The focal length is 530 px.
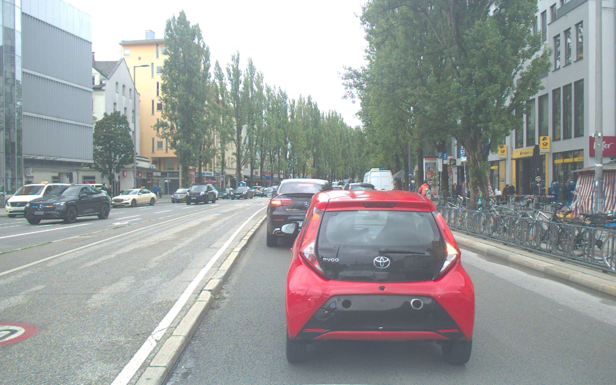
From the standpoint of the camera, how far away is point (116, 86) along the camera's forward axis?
7845 centimetres

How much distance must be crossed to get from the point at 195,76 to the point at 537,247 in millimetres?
68888

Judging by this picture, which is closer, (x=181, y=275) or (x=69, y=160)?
(x=181, y=275)

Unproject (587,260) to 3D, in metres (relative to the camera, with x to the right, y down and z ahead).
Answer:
(5.16, 1.20, 9.79)

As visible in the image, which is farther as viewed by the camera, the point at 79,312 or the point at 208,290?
the point at 208,290

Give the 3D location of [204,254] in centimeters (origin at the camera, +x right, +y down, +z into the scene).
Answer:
(-209, 119, 1083)

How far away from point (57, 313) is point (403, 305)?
4.01m

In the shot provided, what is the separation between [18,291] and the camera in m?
7.43

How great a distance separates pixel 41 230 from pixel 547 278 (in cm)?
1753

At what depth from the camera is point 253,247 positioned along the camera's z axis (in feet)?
42.0

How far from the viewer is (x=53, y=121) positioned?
2187 inches

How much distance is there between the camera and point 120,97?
79908mm

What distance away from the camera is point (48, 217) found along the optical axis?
2304 cm

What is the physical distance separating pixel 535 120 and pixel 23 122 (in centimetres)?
4097

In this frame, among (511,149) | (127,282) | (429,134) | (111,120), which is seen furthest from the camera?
(111,120)

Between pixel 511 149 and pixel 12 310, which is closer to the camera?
pixel 12 310

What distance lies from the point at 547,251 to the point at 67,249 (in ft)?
34.0

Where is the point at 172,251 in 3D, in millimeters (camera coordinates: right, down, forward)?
(-2863, 1184, 11323)

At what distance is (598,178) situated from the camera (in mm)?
18213

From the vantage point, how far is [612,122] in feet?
109

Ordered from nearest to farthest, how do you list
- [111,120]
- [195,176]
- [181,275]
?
[181,275], [111,120], [195,176]

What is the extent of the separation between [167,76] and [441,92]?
172ft

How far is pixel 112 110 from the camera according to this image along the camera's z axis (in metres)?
77.1
